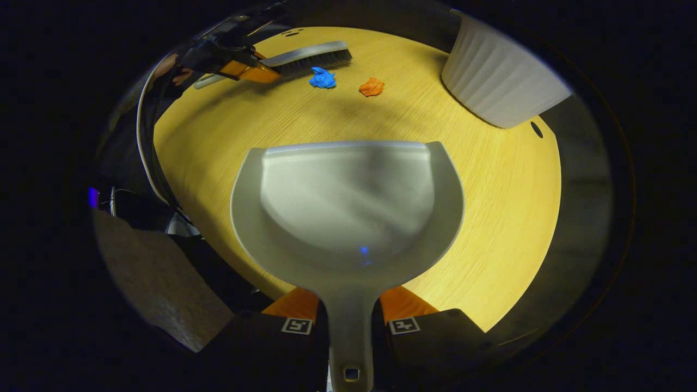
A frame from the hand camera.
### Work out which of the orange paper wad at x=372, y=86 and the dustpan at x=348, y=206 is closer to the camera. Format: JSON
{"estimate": "dustpan"}

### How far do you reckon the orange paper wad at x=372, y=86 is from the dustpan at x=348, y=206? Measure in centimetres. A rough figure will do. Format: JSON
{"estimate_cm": 20}

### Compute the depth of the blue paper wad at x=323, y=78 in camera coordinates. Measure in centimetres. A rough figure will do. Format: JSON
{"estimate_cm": 20}

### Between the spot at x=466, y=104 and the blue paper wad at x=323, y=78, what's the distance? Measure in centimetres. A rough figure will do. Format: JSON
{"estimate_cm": 23}

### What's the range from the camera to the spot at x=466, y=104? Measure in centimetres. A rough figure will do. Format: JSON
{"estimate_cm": 19}

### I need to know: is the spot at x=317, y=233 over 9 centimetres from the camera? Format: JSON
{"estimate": true}

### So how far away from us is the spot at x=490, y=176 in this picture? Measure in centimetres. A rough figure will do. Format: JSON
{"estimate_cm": 19}

